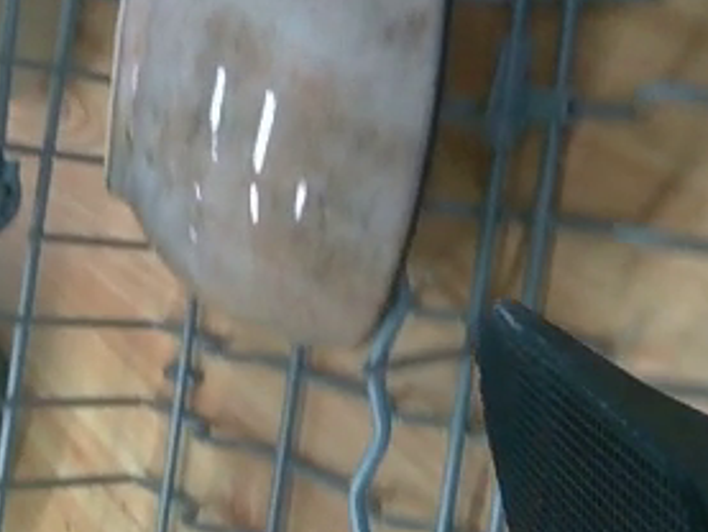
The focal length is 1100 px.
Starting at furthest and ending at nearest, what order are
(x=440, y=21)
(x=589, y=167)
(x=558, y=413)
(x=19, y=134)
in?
(x=19, y=134), (x=589, y=167), (x=440, y=21), (x=558, y=413)

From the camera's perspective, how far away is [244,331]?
0.376 metres

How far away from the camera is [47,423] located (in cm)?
46.7

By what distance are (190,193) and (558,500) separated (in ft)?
0.434

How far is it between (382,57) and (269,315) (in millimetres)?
67

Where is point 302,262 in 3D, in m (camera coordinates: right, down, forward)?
(-0.011, -0.001, 0.232)

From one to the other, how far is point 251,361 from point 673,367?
0.495ft

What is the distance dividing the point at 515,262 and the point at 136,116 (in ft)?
0.371

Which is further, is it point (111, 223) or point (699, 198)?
point (111, 223)

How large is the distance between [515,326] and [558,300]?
15.5 centimetres

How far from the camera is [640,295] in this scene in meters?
0.273

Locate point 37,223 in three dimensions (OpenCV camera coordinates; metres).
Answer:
(-0.109, -0.014, 0.371)

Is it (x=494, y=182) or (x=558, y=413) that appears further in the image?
(x=494, y=182)

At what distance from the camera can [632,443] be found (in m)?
0.098

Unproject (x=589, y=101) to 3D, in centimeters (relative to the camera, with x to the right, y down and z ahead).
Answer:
(5.9, -4.2, 28.4)

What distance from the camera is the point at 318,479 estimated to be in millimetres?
347

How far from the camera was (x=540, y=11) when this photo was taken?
29.5cm

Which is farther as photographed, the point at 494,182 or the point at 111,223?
the point at 111,223

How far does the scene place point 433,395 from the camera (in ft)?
1.038

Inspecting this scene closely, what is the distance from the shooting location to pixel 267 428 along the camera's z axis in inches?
14.44

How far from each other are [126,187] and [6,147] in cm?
12.2

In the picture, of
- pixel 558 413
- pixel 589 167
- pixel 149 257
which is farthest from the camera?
pixel 149 257

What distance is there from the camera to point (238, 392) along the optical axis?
37.8 centimetres
